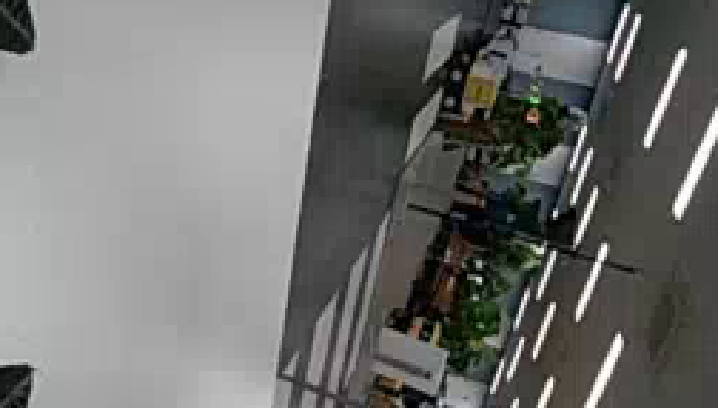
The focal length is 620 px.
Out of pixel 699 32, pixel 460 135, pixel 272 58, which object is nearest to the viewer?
pixel 272 58

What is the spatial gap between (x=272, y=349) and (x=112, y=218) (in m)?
0.367

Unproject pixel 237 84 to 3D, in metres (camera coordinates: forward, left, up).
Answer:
(0.361, 0.072, 0.071)

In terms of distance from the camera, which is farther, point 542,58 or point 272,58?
point 542,58

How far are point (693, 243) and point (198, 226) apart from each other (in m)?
5.800

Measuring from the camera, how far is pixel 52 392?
0.260 m

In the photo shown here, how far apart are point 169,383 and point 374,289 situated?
6247 mm

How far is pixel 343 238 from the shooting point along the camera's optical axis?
4736 mm

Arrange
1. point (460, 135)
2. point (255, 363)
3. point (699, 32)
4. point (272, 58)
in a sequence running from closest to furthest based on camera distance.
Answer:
point (272, 58) → point (255, 363) → point (699, 32) → point (460, 135)

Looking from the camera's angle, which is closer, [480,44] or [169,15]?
[169,15]

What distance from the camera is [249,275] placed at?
48.2cm

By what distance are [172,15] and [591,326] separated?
813.4 cm

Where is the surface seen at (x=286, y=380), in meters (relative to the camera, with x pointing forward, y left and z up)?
(4.152, 0.500, -1.200)

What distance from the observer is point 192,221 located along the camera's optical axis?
35.2 centimetres

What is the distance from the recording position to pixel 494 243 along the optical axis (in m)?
10.766

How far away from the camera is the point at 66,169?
231 mm

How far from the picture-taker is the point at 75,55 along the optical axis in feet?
0.713

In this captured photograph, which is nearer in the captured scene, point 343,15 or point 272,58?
point 272,58

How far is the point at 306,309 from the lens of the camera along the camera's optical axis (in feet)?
13.859

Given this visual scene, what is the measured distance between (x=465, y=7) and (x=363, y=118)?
156.51 inches

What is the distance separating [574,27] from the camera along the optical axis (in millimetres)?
11304

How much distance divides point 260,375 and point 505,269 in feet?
34.449

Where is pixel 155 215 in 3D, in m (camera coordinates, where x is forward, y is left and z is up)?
(0.308, 0.105, -0.006)
